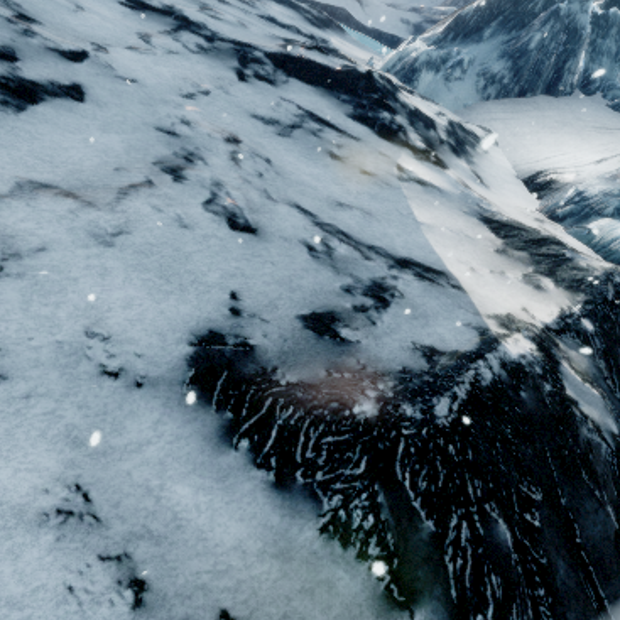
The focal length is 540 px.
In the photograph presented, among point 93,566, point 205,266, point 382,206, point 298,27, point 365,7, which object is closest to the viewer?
point 93,566

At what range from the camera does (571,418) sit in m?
6.51

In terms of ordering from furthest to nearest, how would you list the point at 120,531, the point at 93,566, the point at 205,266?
the point at 205,266, the point at 120,531, the point at 93,566

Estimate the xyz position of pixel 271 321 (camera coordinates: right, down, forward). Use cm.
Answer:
(-39, 10, 599)

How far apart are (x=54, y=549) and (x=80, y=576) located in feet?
0.81

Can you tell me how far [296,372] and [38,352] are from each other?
7.36 ft

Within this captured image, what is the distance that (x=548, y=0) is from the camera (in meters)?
23.5

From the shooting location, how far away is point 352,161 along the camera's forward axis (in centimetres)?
1186

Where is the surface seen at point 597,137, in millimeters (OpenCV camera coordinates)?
(11585, -6965, 20198)

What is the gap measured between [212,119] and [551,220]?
397 inches

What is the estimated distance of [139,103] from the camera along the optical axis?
9616 millimetres

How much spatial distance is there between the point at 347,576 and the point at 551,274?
24.6 feet

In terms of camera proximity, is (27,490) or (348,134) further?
(348,134)

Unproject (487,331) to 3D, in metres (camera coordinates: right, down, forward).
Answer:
(2.37, 0.26, 7.01)

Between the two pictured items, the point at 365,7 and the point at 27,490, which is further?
the point at 365,7

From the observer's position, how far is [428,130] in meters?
15.8

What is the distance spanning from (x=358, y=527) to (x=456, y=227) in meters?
7.78

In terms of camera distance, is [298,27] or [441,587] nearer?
[441,587]

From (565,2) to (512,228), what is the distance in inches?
765

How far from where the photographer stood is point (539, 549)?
5.11 meters

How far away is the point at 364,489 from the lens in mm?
4683

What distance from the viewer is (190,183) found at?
7853 millimetres

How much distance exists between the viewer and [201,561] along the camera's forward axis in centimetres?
413
